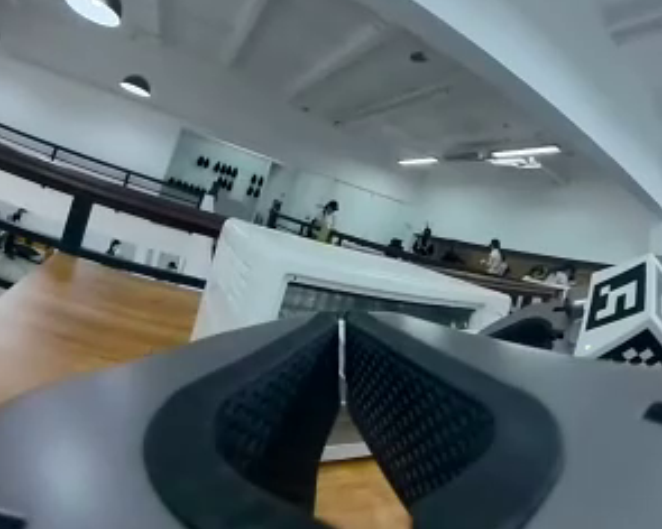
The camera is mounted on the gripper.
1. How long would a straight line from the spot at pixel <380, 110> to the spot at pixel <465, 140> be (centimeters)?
About 151.8 centimeters.
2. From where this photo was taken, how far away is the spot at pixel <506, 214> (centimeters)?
About 521.5 centimeters.
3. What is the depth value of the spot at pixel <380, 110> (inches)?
About 185.3 inches.
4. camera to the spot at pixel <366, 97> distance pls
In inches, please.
About 183.8 inches.
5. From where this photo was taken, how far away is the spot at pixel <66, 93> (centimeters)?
About 394.5 centimeters.
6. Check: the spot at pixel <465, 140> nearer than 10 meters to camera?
Yes.
